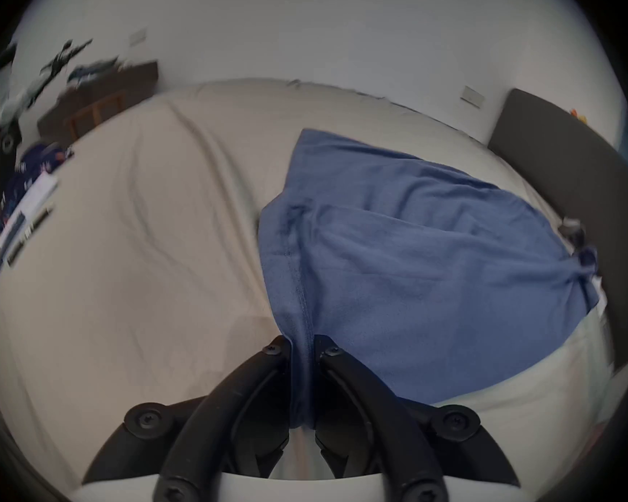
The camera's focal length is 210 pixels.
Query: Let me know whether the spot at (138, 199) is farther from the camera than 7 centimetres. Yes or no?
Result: Yes.
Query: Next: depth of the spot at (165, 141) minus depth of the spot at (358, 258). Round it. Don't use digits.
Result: Seven centimetres.
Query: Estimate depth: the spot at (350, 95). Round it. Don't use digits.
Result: Seventy centimetres.
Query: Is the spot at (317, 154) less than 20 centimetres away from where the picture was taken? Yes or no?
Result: No.
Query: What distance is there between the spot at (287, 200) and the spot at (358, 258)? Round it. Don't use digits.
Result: Nine centimetres.
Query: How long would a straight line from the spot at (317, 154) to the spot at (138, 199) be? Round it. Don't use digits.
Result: Twenty-three centimetres.
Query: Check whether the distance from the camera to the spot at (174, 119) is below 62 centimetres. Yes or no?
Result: Yes.
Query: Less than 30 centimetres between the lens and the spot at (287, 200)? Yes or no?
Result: Yes.
